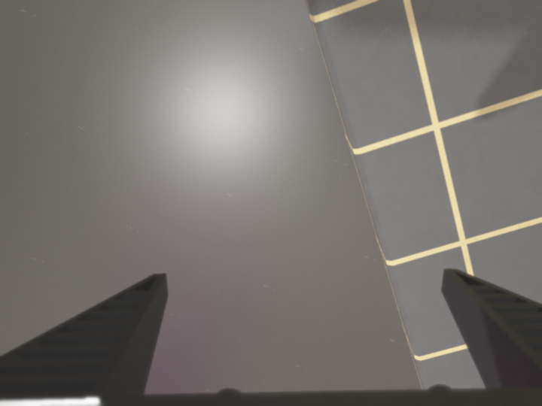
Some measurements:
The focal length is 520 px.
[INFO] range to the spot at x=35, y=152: 112.0 cm
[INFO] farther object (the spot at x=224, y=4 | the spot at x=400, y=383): The spot at x=400, y=383
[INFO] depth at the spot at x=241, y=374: 133.0 cm
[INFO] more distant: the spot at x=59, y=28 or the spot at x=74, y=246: The spot at x=74, y=246
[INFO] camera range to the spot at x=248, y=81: 106.0 cm
